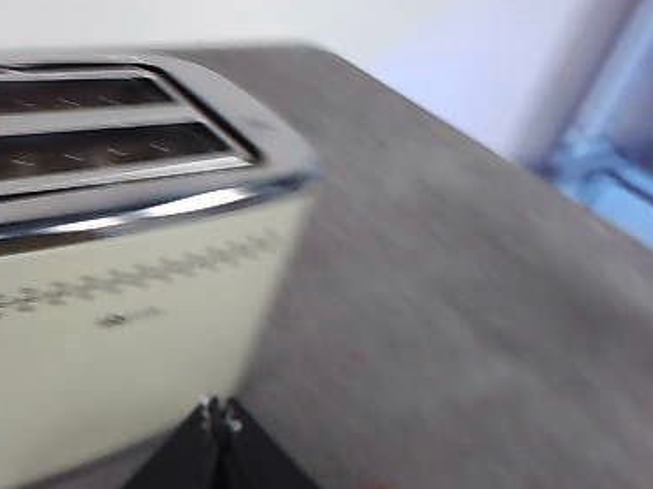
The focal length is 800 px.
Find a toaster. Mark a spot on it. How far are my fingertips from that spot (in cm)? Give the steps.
Where the fingertips would meet: pixel (218, 426), depth ≈ 13.3 cm
Toaster: pixel (27, 254), depth ≈ 30.1 cm
Forward = object depth - fingertip depth = 30.1 - 13.3 = 16.8 cm
Right of the fingertips ≈ -7.2 cm
Down from the fingertips ≈ -3.1 cm
Distance = √(forward² + right² + down²) = √(16.8² + (-7.2)² + (-3.1)²) = 18.5 cm
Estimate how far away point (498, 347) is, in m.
0.634
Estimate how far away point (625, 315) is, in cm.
72.5
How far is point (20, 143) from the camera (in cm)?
34.8
